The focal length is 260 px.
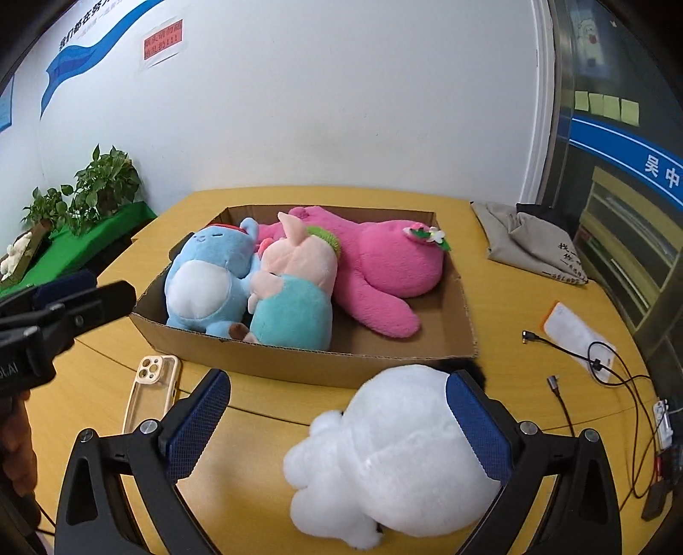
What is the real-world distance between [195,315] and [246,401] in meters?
0.127

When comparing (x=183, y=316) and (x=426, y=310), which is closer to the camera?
(x=183, y=316)

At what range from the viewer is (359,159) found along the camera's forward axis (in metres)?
0.784

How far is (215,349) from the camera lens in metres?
0.273

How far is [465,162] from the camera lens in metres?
0.718

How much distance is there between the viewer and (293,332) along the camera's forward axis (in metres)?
0.258

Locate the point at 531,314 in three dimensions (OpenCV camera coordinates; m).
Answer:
(0.353, 0.038, 0.380)

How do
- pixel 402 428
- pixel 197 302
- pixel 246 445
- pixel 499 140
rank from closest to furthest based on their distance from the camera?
pixel 402 428 < pixel 246 445 < pixel 197 302 < pixel 499 140

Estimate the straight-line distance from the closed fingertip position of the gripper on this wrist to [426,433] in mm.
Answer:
79

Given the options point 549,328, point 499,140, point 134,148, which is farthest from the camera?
point 134,148

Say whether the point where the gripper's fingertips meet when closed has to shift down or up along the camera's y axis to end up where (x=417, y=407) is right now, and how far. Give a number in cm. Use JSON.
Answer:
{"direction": "down", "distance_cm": 3.9}

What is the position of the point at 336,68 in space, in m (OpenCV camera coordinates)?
(-0.004, -0.692, 0.583)

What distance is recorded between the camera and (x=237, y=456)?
0.230m

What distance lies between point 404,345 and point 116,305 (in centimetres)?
32.2

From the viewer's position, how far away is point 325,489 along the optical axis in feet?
0.556

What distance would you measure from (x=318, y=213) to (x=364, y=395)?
0.312 meters

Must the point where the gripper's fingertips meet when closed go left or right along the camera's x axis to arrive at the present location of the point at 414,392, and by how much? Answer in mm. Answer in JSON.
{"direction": "right", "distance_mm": 51}

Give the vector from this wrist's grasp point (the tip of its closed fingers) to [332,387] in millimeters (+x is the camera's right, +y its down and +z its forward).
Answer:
(-7, 76, 171)

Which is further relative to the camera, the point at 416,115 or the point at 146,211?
the point at 146,211

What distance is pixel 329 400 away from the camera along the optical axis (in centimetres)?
28.7

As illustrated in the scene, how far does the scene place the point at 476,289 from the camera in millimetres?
435

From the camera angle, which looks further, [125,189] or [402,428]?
[125,189]

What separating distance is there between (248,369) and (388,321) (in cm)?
18.9

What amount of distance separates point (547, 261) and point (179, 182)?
1.313m

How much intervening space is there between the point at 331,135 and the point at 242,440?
845 millimetres

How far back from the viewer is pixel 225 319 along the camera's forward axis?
312 millimetres

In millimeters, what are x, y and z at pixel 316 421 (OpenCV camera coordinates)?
(-21, 126, 236)
